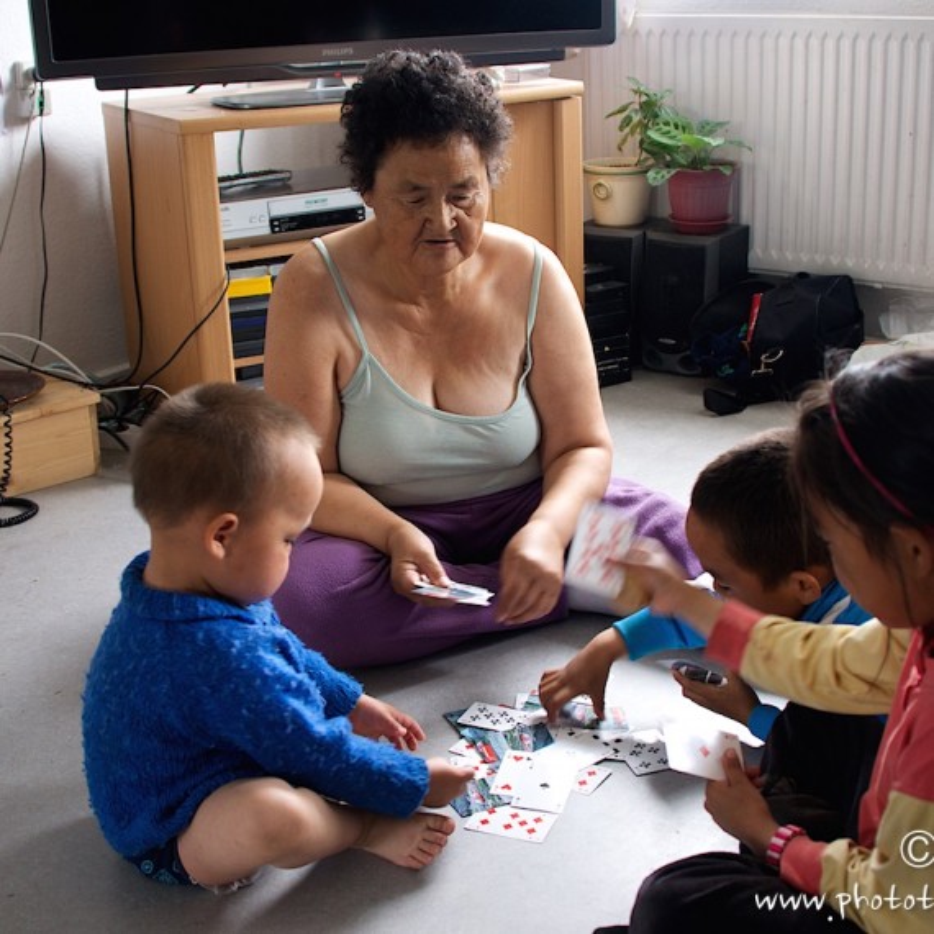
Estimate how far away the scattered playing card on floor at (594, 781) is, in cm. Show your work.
Edges: (576, 792), (602, 766)
Real size across the line of sight ~ 5.1 cm
Size in the image = sqrt((602 - 576)**2 + (792 - 766)**2) = 37 px
Focal length ~ 1410 px
Distance from the camera = focal length * real size / size in the image = 1410 * 5.1 / 37 = 194.4 cm
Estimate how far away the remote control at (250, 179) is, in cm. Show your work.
Edges: (217, 183), (292, 175)
Real size across the line of sight ~ 18.4 cm
Size in the image = sqrt((292 - 217)**2 + (183 - 175)**2) = 75 px
Distance from the camera = focal length * real size / size in the image = 1410 * 18.4 / 75 = 345.9 cm
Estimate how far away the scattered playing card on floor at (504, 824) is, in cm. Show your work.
Edges: (467, 818), (548, 834)
Real size across the line of sight ~ 10.8 cm
Size in the image = sqrt((548 - 467)**2 + (834 - 818)**2) = 83 px
Distance from the camera = focal length * real size / size in the image = 1410 * 10.8 / 83 = 183.5 cm
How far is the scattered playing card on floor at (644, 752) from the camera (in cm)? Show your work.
Edges: (647, 730), (647, 775)
Real size across the line of sight ~ 6.4 cm
Size in the image = 775 - 730 = 45 px
Distance from the camera = focal length * real size / size in the image = 1410 * 6.4 / 45 = 200.5 cm
